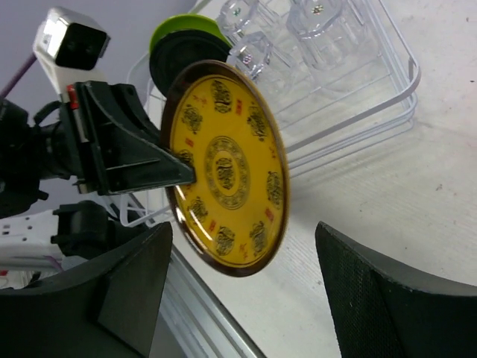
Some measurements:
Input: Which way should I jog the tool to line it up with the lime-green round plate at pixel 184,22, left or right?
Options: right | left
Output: left
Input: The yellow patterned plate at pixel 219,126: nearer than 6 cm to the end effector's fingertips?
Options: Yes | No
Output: No
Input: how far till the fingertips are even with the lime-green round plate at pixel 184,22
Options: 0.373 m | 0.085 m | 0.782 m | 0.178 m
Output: 0.373 m
